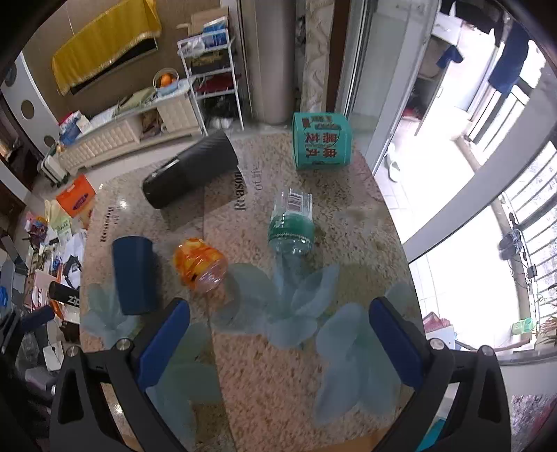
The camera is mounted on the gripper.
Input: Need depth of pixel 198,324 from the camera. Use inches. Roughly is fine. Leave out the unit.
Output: 11
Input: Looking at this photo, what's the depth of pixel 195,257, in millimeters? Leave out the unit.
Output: 252
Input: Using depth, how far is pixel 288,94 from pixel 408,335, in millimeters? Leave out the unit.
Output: 1605
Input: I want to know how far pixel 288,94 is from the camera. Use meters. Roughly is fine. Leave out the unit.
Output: 1.28
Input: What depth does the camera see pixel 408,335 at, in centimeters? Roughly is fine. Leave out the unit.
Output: 7
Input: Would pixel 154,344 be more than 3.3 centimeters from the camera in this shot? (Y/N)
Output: Y.
